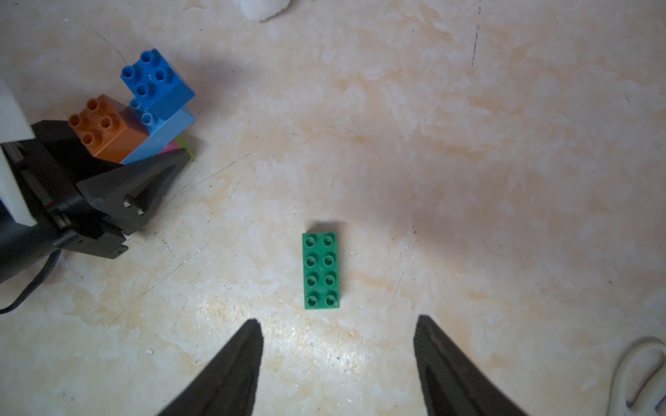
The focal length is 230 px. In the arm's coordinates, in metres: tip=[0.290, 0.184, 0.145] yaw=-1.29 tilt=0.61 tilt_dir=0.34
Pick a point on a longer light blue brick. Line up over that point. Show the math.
Longer light blue brick: pixel (163, 129)
Going straight down, the gripper lands at: (340, 285)
Offset right in the image ≈ -0.144 m
Offset up in the image ≈ 0.118 m
Image right, in the arm's axes = (cos(yaw), sin(yaw)) = (cos(-1.29), sin(-1.29)) = (0.277, -0.961)
Image up, in the arm's axes = (-sin(yaw), cos(yaw)) = (0.961, 0.277)
Move = offset right · image right + offset up · image up = -0.144 · (0.277, -0.961) + 0.118 · (0.961, 0.277) = (0.074, 0.171) m
New position = tip + move = (0.290, 0.184) + (0.074, 0.171) = (0.364, 0.355) m
Length of the move = √(0.074² + 0.171²) = 0.186 m
Lined up before moving (within 0.02 m)? 0.186 ≥ 0.02, so no
